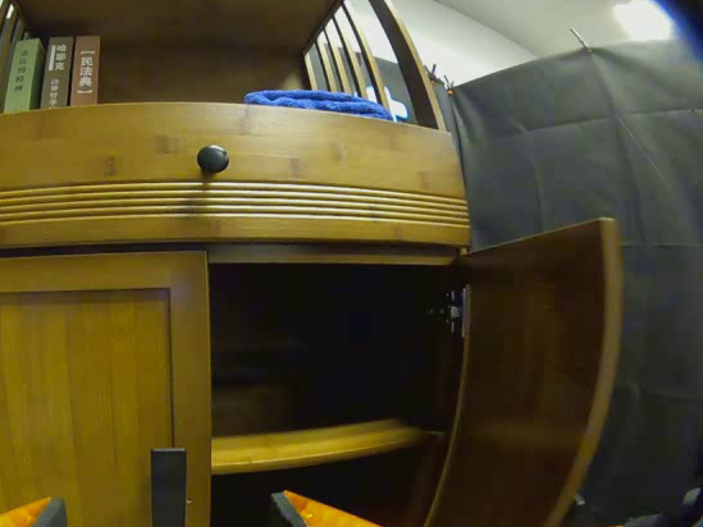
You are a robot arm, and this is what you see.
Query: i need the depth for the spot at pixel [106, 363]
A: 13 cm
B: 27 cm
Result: B: 27 cm
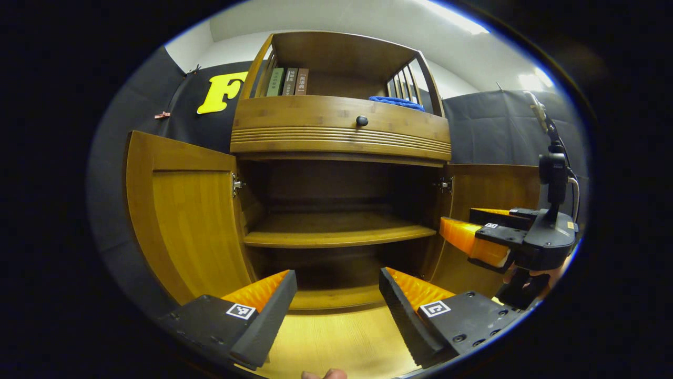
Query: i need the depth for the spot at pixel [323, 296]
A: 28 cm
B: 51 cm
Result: B: 51 cm
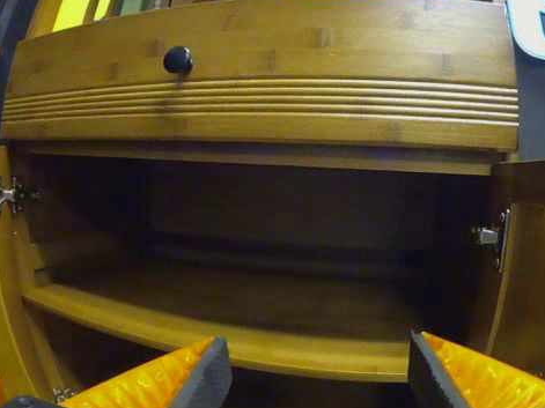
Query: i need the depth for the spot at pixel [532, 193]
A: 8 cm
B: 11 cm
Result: A: 8 cm
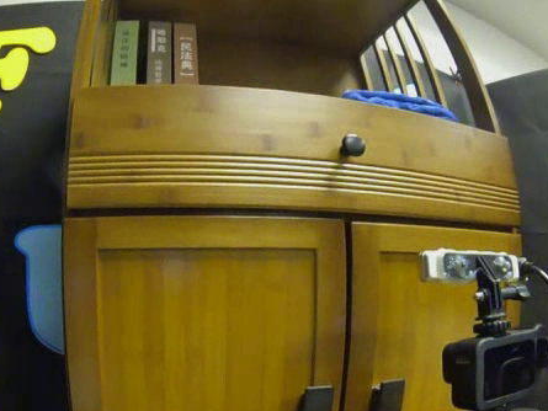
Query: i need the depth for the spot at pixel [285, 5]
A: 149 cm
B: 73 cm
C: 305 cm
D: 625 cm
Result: B: 73 cm
